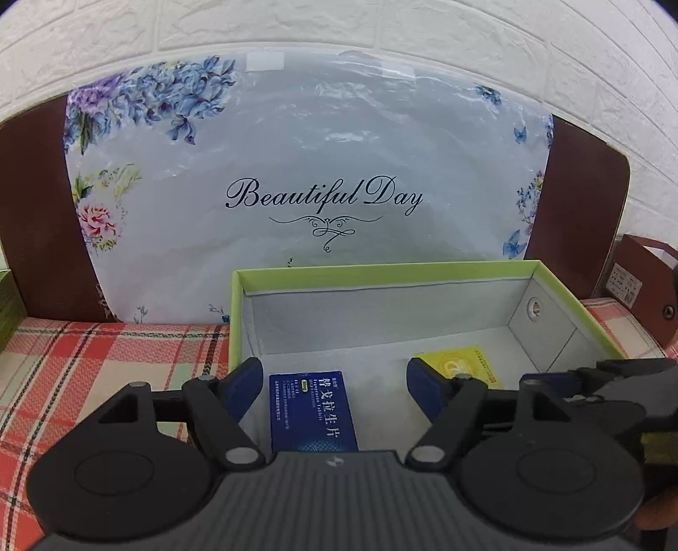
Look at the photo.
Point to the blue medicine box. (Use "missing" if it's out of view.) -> [312, 409]
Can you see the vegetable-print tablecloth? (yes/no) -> no
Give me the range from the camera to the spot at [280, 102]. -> Looks like 21.2cm.
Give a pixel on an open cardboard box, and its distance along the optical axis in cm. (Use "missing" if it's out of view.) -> [564, 293], 23.0cm
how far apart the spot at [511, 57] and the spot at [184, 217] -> approx 35.9cm
